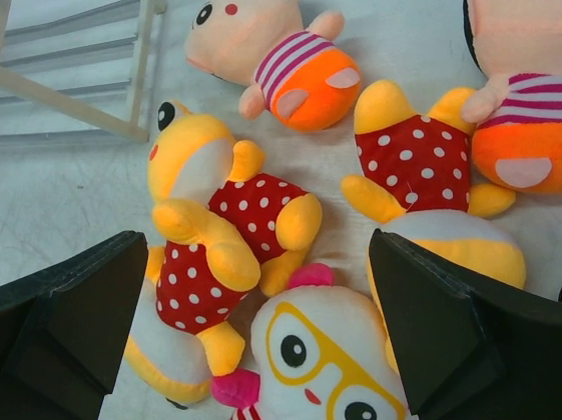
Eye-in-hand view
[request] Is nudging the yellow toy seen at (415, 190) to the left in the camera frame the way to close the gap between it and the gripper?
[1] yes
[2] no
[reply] 1
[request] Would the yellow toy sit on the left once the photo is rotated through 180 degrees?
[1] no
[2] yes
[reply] 2
